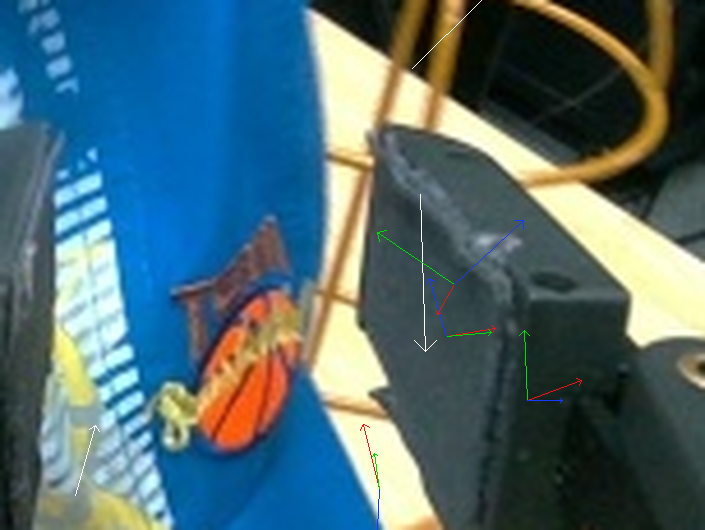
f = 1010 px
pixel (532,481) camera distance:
8.6 cm
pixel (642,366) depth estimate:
7.7 cm
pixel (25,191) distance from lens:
8.4 cm
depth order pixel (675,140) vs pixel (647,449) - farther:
Pixel (675,140)
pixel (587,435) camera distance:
8.2 cm
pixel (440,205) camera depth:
9.3 cm
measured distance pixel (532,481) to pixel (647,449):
1.5 cm
